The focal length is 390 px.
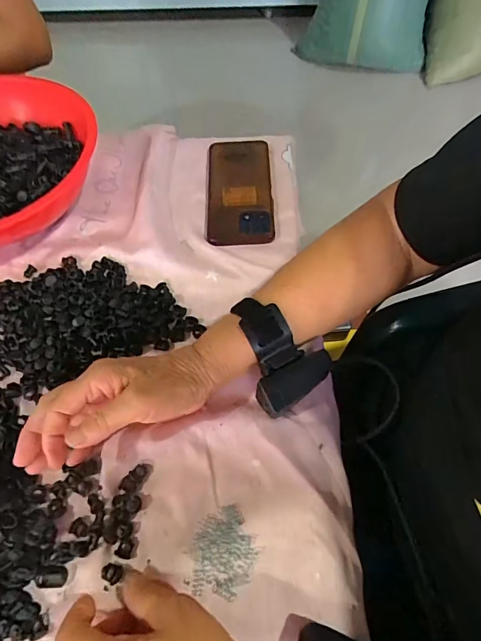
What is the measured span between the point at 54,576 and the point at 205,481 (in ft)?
0.414

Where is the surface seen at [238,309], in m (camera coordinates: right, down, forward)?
(-0.001, -0.009, 0.348)

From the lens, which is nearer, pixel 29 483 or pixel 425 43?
pixel 29 483

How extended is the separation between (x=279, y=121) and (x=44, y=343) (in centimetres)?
149.1

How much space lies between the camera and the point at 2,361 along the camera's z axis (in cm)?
38.7

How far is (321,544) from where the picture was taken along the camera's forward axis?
0.300m

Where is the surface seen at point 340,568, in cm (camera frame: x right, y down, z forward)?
(7.6, 19.0, 29.3)

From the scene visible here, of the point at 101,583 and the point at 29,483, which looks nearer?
the point at 101,583

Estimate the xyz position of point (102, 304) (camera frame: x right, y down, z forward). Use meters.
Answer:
(-0.136, -0.015, 0.397)

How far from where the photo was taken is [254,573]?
29.2cm

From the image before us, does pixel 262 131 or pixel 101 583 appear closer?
pixel 101 583

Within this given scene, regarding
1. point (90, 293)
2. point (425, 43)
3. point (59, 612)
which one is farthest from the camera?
point (425, 43)

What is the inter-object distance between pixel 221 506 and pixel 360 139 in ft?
5.892

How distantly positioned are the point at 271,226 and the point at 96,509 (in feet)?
1.067

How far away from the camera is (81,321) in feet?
1.282

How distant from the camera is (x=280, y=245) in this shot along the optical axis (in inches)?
17.31

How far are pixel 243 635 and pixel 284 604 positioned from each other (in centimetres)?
3.4

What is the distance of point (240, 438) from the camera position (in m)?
0.335

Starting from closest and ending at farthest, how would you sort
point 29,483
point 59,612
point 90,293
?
1. point 59,612
2. point 29,483
3. point 90,293

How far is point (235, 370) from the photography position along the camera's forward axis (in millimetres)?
331

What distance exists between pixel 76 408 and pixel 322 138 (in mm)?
1701

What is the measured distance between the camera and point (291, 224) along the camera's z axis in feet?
1.505

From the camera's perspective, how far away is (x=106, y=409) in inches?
11.30
